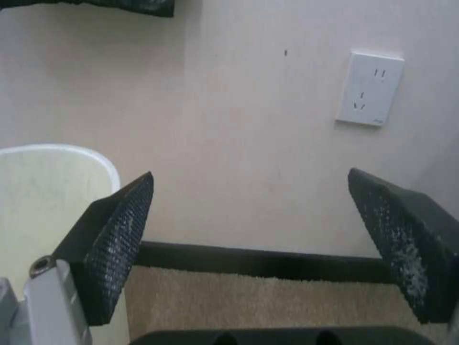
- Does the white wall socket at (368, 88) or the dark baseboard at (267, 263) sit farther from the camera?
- The dark baseboard, I'd say.
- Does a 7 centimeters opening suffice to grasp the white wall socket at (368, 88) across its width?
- no
